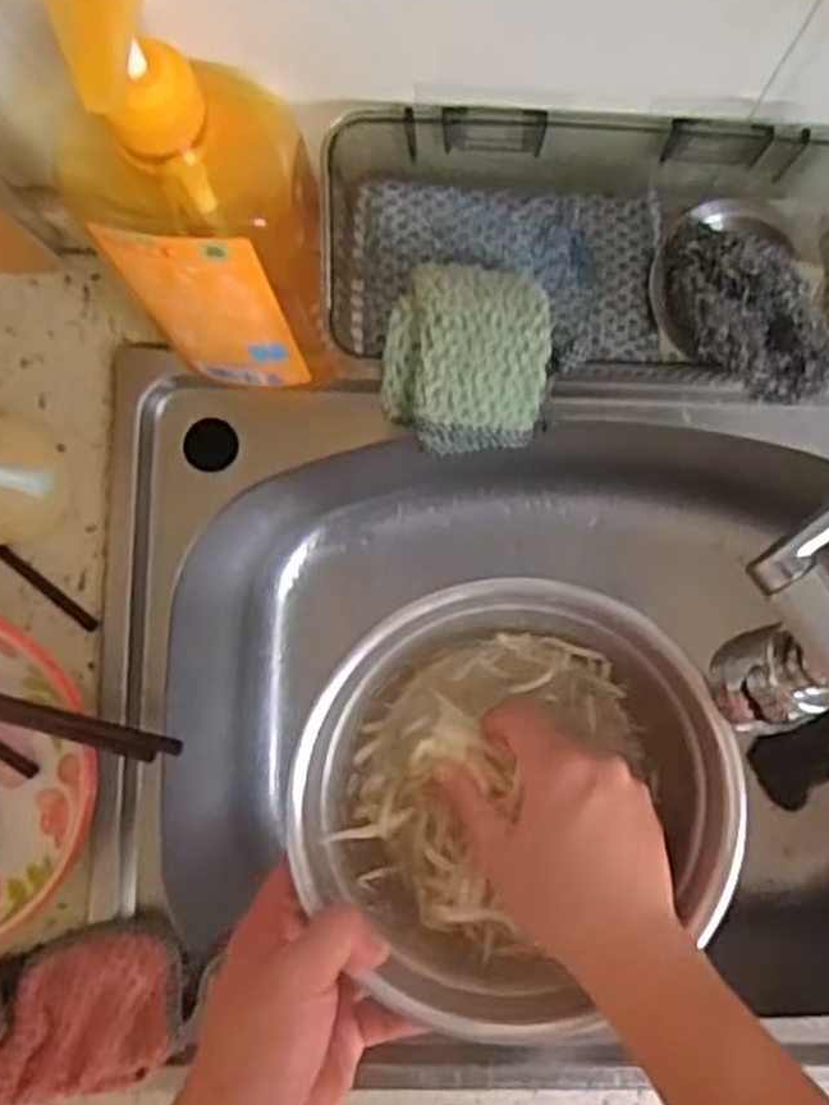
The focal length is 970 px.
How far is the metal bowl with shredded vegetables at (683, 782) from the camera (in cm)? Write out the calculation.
Endpoints: (282, 815), (747, 815)
Real size ≈ 23.4 cm
Size in pixels = 747 − 282 = 465 px
Distance = focal length × real size / size in pixels = 970 × 23.4 / 465 = 48.8 cm
